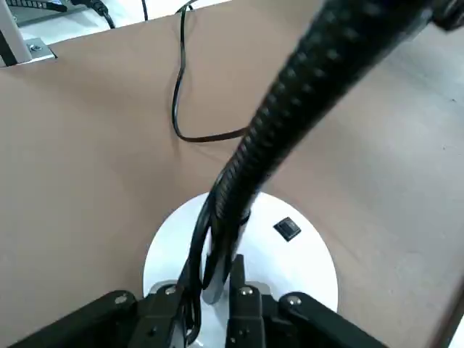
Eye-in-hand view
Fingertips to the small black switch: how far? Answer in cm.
Approx. 8.9 cm
